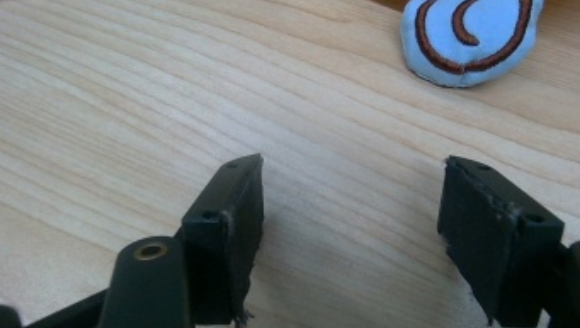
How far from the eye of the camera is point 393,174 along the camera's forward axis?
11.5 cm

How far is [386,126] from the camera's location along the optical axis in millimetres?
124

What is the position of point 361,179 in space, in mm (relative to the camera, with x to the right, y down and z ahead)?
(23, 5, 115)

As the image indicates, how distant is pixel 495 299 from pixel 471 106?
7.9cm

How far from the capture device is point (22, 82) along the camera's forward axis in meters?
0.14

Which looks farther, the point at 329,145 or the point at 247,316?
the point at 329,145

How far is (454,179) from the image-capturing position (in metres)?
0.08

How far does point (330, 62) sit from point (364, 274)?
8.0cm

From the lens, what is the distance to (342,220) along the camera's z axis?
0.357 feet

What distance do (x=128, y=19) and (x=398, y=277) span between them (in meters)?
0.15

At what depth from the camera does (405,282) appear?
0.10m

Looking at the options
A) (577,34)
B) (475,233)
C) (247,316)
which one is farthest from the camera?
(577,34)

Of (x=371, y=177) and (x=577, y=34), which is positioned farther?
(x=577, y=34)

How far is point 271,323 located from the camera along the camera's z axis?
0.316 ft

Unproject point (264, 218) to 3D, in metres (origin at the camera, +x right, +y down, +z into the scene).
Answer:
(-0.007, 0.016, 0.111)

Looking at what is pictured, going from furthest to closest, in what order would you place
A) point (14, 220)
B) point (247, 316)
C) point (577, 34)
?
point (577, 34), point (14, 220), point (247, 316)

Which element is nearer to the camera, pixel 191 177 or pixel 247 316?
pixel 247 316

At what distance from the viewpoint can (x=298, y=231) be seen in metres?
0.11

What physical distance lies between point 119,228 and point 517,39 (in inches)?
5.34

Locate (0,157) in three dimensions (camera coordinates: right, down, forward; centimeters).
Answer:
(-9.5, -0.2, 12.8)

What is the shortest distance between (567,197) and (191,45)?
143 mm

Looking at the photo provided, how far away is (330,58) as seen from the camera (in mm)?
141

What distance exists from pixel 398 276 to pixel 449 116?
2.34 inches
